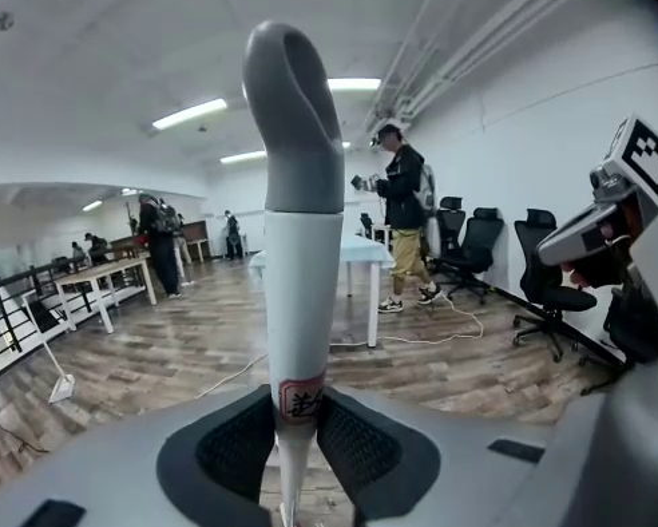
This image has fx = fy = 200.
Operator: For this photo, is the surface at (x=412, y=376) or the surface at (x=308, y=261) closer to the camera?
Robot: Comparing the surface at (x=412, y=376) and the surface at (x=308, y=261), the smaller distance from the camera belongs to the surface at (x=308, y=261).
Operator: Say the depth of the surface at (x=408, y=265).
Robot: From where the picture was taken, the surface at (x=408, y=265) is about 1.824 m away.
Operator: I want to know how far the surface at (x=155, y=400) is from the surface at (x=408, y=265).
Robot: The distance separating the surface at (x=155, y=400) and the surface at (x=408, y=265) is roughly 2.204 m.
Operator: If I'm looking through this camera, how far away is the surface at (x=155, y=400)?
Robot: The range from the camera to the surface at (x=155, y=400) is 0.780 m.
